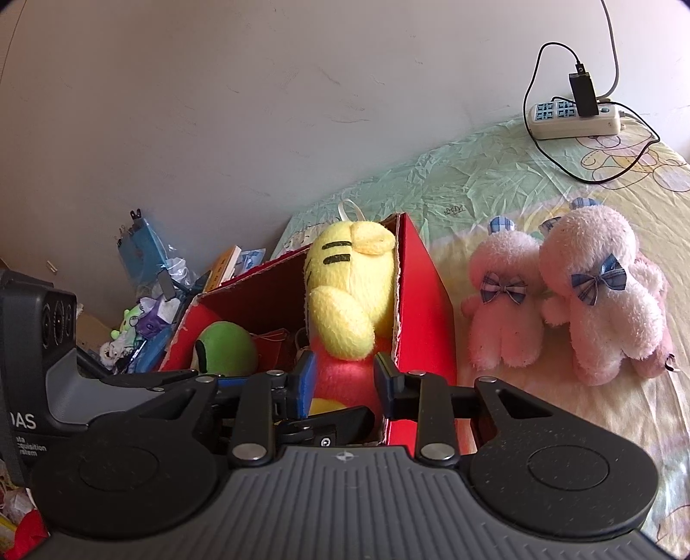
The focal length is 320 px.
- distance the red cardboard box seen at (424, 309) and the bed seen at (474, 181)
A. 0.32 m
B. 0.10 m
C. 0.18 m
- A
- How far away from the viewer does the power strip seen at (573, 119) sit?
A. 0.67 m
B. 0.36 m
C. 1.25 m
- B
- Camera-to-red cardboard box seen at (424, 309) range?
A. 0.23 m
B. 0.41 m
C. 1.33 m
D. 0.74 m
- A
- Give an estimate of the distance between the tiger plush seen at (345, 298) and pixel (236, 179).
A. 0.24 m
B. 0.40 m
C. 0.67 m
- C
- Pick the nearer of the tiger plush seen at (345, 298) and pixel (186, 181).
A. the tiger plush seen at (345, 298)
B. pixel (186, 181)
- A
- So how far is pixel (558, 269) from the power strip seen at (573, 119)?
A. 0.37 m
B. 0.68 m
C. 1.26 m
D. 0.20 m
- A
